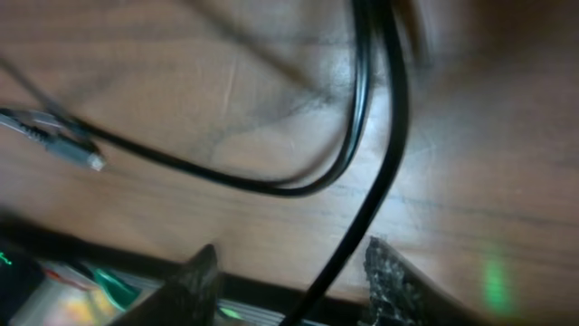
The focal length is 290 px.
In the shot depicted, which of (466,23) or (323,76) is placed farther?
(323,76)

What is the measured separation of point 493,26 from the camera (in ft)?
0.207

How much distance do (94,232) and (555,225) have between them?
13.28 inches

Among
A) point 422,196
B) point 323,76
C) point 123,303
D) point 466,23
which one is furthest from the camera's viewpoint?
point 123,303

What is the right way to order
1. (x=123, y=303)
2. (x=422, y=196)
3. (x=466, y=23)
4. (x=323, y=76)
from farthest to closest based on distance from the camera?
(x=123, y=303) → (x=422, y=196) → (x=323, y=76) → (x=466, y=23)

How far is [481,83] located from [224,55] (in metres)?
0.070

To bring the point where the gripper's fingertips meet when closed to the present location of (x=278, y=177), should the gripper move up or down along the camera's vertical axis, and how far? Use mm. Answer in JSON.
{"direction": "up", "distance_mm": 28}

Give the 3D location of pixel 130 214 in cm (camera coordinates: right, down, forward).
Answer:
(-11.5, 3.9, 21.6)

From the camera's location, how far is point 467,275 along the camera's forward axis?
0.143m

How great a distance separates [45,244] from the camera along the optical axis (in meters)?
0.351

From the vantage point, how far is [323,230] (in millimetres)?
151

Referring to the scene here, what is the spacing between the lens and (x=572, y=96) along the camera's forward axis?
0.069m

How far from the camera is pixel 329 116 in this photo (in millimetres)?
94

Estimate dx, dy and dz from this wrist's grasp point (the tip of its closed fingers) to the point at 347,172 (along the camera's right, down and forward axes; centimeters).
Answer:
(2.3, -3.1, 1.7)

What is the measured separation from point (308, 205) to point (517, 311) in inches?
5.10

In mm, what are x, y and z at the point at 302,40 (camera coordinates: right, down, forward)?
(4, -32, 78)

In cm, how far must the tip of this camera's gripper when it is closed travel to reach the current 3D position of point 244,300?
18.2

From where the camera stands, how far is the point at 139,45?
0.095 metres

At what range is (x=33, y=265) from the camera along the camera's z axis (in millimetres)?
359

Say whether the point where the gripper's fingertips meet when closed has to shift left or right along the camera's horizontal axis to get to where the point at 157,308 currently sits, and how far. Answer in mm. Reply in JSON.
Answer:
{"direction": "left", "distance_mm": 26}

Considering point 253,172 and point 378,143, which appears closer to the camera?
point 378,143

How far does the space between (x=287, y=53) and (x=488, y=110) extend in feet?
0.184

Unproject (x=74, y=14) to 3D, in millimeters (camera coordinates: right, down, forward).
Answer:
(-68, -47, 93)

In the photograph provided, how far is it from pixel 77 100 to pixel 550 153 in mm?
174

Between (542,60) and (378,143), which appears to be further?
(378,143)

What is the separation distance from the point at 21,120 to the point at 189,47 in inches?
5.17

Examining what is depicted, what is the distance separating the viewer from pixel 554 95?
2.75 inches
